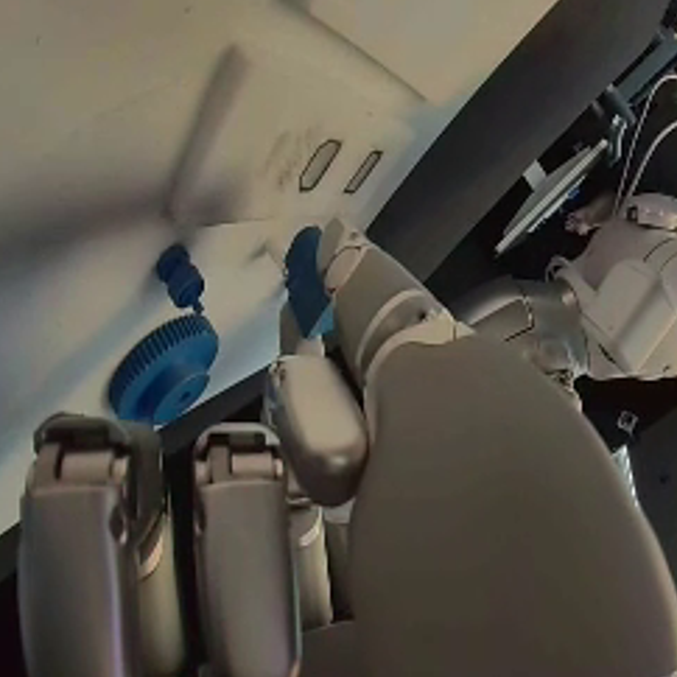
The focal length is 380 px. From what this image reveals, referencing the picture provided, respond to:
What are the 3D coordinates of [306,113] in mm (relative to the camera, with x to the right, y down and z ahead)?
(-12, -62, 122)

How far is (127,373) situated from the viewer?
158 mm

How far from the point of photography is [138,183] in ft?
0.329

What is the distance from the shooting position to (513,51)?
0.187 m

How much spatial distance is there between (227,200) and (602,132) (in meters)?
1.564

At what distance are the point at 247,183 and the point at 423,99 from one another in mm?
97

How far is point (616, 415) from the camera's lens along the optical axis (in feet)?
8.782

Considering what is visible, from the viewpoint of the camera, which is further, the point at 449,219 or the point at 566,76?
the point at 449,219

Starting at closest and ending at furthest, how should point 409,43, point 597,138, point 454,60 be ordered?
point 409,43 < point 454,60 < point 597,138

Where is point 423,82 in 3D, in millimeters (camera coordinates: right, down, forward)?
(35, -91, 151)

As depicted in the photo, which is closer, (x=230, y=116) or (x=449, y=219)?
(x=230, y=116)

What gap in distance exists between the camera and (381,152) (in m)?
0.178

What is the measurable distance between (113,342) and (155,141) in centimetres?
7.9

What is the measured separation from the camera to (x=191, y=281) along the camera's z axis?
5.28 inches

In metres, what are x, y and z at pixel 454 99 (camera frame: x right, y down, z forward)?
(0.062, -0.110, 0.192)

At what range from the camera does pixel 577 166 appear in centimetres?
124.0

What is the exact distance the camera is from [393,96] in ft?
0.495

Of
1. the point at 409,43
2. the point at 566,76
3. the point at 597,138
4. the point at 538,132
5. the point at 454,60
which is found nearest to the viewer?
the point at 409,43

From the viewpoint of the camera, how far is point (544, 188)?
4.456 ft

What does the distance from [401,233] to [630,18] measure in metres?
0.294

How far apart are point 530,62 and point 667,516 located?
8.406ft

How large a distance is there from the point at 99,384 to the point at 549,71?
34.8cm

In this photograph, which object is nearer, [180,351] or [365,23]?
[365,23]
